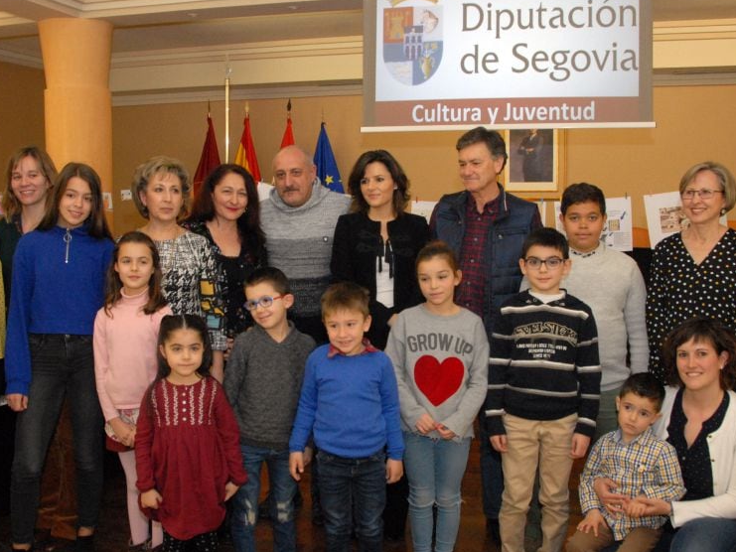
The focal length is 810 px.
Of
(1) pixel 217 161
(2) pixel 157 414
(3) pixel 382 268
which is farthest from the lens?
(1) pixel 217 161

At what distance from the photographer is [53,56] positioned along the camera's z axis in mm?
6209

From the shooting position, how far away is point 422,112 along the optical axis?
3812 mm

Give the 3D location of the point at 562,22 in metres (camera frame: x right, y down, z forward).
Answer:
(0.88, -1.15, 3.71)

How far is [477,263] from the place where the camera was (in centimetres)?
323

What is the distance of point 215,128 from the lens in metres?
8.50

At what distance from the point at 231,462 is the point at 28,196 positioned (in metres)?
1.43

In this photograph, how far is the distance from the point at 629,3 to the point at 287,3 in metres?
2.76

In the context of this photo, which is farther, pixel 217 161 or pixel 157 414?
pixel 217 161

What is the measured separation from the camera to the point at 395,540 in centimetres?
353

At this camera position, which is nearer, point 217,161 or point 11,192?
point 11,192

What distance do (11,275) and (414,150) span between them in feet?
17.3

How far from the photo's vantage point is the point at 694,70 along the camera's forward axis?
7408 millimetres

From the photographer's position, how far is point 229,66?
7.96m

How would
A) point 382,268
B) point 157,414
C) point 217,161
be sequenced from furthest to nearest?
point 217,161 > point 382,268 > point 157,414

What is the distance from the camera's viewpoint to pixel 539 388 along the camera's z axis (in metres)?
2.90

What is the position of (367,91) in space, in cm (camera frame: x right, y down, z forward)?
(-1, -88, 390)

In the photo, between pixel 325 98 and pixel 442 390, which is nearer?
pixel 442 390

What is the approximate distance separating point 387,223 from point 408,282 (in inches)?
9.9

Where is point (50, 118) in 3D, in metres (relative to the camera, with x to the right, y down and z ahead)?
(-2.50, -1.24, 6.28)

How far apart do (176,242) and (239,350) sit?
507 millimetres

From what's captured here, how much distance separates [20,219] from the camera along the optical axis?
3345 millimetres

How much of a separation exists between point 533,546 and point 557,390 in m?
0.80
